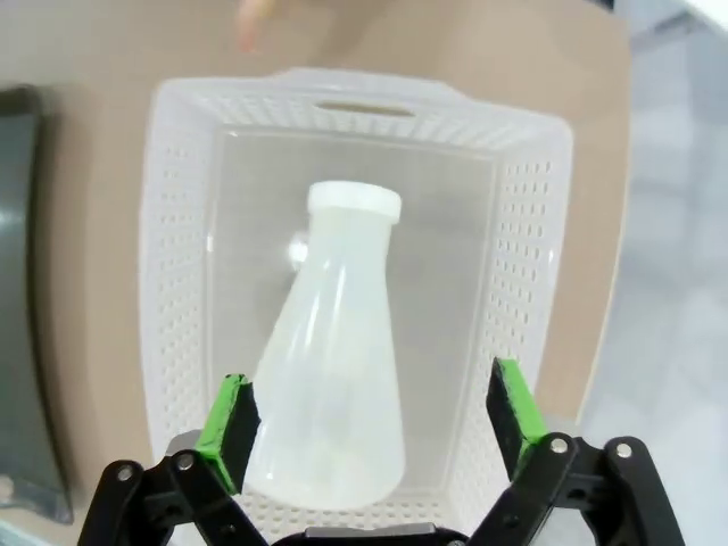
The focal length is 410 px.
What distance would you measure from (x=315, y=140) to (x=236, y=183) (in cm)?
5.8

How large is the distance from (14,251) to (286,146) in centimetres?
24.0

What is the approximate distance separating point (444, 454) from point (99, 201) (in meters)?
0.32

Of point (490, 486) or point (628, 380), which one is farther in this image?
point (628, 380)

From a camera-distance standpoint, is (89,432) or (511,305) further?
(89,432)

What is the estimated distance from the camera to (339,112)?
226 mm

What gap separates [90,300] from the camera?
262 millimetres

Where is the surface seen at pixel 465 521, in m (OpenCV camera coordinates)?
(0.074, 0.174, 0.263)

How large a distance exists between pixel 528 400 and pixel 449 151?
19.0 centimetres

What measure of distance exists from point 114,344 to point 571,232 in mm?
348

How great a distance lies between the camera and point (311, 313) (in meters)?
0.21

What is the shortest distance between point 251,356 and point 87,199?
16.8cm

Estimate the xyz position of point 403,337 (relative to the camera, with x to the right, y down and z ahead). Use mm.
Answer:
(26, 36, 280)

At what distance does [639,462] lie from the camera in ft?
0.25

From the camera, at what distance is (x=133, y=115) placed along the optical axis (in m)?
0.24

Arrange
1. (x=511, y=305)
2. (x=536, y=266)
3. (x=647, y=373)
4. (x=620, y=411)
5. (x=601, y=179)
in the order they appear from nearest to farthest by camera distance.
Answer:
1. (x=536, y=266)
2. (x=511, y=305)
3. (x=601, y=179)
4. (x=647, y=373)
5. (x=620, y=411)

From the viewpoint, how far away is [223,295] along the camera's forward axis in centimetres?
26.6

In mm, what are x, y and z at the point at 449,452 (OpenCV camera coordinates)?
(66, 131, 301)

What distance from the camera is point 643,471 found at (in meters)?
0.07

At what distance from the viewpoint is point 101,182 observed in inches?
9.70

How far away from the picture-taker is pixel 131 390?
10.88 inches

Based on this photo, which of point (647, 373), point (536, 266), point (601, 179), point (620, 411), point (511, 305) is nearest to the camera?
point (536, 266)

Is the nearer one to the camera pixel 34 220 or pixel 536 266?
pixel 536 266
